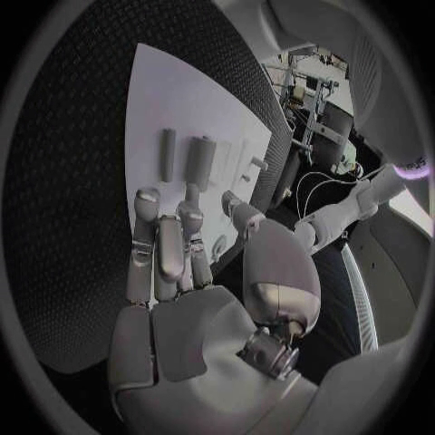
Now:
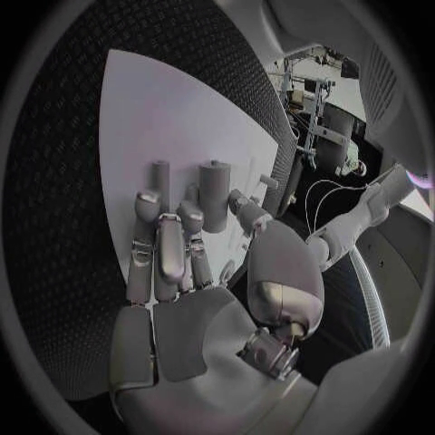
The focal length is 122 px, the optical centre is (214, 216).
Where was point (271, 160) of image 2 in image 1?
[264, 146]
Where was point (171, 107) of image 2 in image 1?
[182, 93]
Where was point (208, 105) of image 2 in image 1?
[210, 94]
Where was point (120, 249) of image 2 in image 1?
[132, 199]
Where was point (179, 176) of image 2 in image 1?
[184, 146]
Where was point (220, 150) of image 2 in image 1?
[217, 131]
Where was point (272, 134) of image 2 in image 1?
[266, 123]
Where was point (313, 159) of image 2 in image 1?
[309, 154]
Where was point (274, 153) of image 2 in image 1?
[267, 140]
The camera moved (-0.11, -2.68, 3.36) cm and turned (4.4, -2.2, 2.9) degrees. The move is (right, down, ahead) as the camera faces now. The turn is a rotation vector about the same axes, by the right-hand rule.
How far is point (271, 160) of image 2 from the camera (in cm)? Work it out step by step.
In image 1: (264, 146)
Lens distortion: too large to triangulate
Estimated depth ≈ 30.3 cm
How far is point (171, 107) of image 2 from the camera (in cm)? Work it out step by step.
In image 1: (182, 93)
Lens distortion: too large to triangulate
Estimated depth ≈ 8.6 cm
